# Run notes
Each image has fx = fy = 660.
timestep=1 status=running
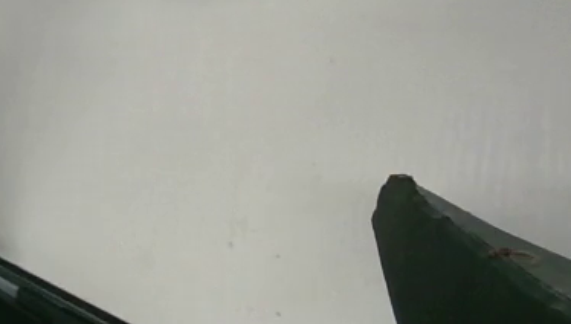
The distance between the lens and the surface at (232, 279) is 37.4 cm.
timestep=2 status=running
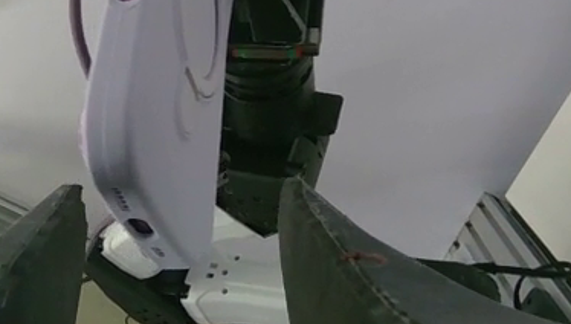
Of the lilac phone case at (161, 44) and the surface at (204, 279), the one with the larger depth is the surface at (204, 279).
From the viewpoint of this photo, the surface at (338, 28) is 79.8 cm away.
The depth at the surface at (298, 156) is 40.4 cm.
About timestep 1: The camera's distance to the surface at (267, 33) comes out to 36.8 cm.
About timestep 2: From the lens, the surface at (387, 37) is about 80.0 cm away.
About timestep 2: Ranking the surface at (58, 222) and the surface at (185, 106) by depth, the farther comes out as the surface at (185, 106).
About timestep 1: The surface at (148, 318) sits 42.1 cm from the camera.
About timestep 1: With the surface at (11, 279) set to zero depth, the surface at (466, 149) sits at -26.0 cm.
